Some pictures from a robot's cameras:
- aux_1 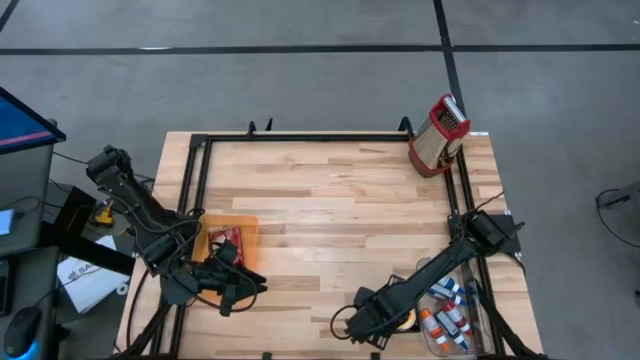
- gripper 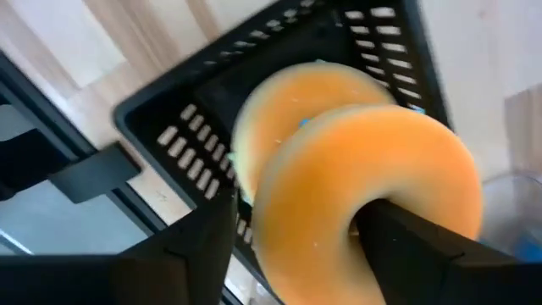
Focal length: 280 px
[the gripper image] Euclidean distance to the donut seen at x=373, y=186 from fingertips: 3 centimeters.
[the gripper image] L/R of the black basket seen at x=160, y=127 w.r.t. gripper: Left.
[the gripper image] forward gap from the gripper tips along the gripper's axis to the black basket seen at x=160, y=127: 2 centimeters.
